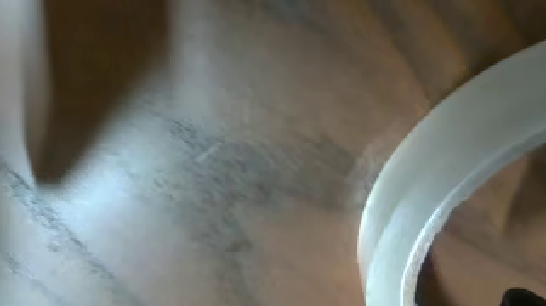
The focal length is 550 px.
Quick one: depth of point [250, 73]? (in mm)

95 mm

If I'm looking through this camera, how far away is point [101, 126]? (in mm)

100 mm

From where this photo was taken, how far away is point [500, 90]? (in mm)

93 mm

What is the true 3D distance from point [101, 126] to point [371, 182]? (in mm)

52 mm

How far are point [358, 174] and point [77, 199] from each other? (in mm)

56 mm

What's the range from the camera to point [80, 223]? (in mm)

113 mm

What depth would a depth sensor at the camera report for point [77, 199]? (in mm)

110 mm

